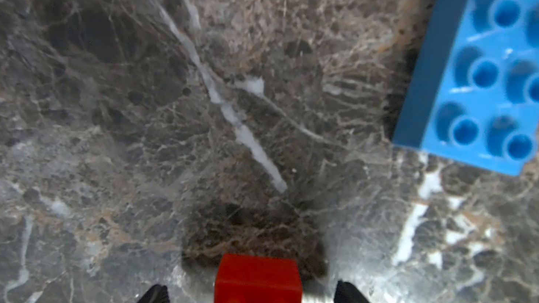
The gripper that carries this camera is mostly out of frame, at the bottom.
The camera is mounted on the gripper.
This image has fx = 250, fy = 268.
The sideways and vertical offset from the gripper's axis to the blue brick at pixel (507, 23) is 7.4 cm right and 8.7 cm up.
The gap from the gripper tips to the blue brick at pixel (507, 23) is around 11.6 cm.
